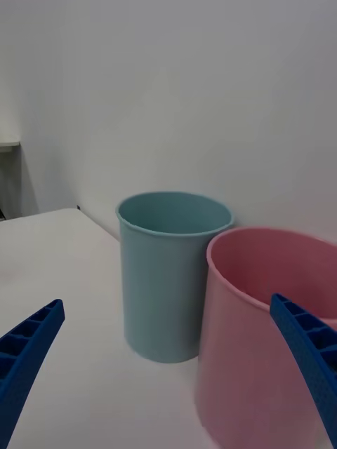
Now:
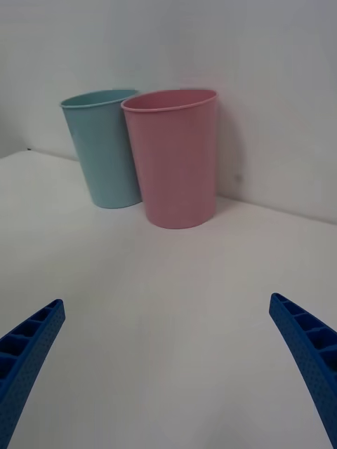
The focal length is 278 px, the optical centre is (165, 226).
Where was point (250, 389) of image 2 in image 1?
out of view
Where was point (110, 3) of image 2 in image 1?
[225, 95]
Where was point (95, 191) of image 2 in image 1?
[132, 328]
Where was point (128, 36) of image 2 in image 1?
[238, 140]
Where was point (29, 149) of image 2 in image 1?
[78, 207]
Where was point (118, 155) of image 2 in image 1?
[180, 302]
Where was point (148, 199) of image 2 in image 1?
[210, 397]
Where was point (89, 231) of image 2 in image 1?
[105, 404]
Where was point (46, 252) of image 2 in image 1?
[29, 432]
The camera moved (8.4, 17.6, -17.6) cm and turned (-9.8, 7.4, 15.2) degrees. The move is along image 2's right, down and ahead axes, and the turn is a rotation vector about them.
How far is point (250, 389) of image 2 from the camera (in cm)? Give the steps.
Same point in image 1: out of view, so can't triangulate
Depth by eye ≈ 28.2 cm
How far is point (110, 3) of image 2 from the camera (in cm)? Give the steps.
Same point in image 1: (225, 95)
Lens distortion: too large to triangulate
Depth by eye ≈ 53.1 cm
